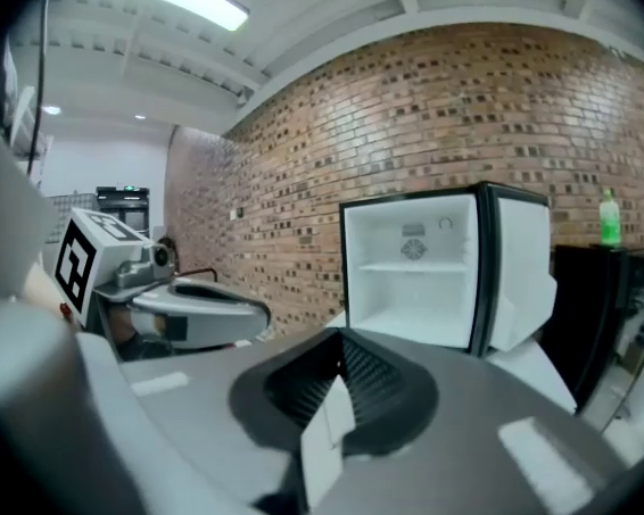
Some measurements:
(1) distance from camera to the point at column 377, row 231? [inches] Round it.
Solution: 27
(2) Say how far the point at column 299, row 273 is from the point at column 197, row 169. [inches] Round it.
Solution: 113
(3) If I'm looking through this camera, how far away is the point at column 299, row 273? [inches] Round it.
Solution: 50
